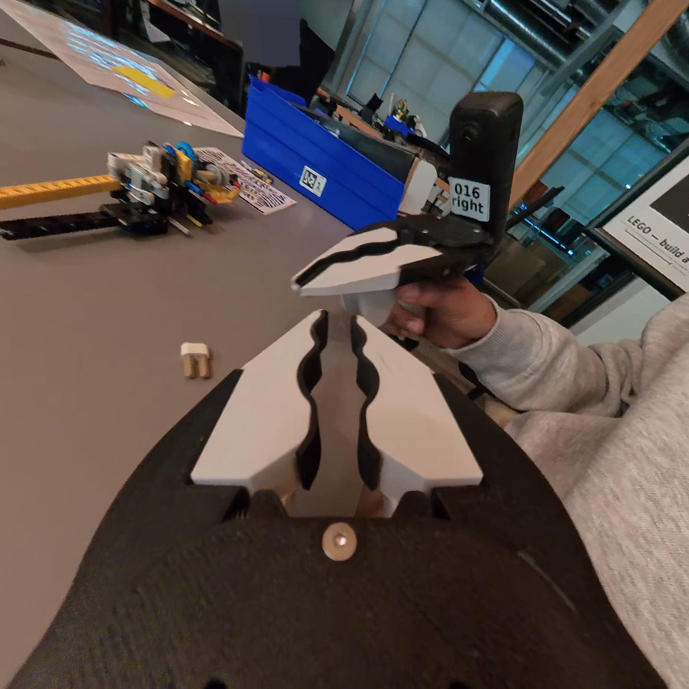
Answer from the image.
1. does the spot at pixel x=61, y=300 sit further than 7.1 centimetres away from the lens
yep
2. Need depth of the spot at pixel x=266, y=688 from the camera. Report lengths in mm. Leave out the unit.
37
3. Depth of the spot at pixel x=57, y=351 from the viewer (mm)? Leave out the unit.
147
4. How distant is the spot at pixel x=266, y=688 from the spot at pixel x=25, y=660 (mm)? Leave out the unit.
110
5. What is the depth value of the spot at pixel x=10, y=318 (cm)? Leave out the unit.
14.6
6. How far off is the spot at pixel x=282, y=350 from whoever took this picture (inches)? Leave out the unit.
4.1
